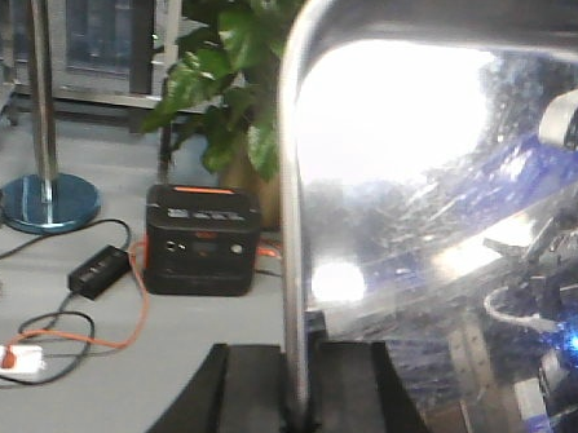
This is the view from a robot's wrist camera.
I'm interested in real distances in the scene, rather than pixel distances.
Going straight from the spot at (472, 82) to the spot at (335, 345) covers 0.098m.
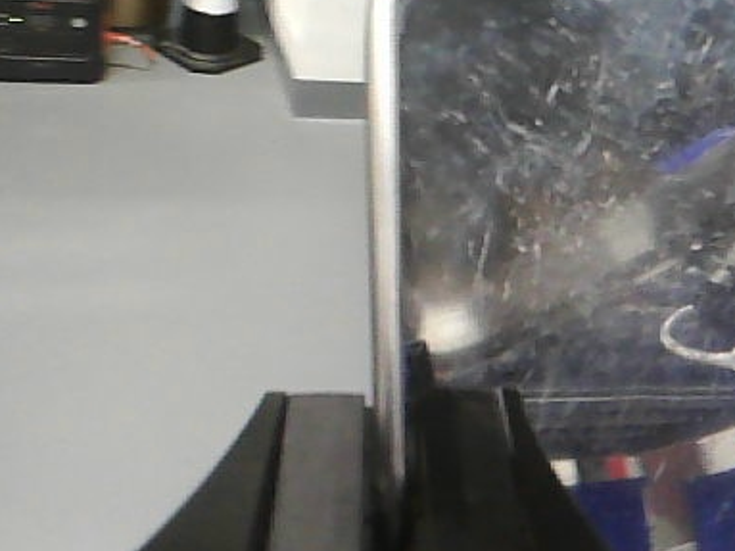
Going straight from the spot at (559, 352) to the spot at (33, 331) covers 1.487m.
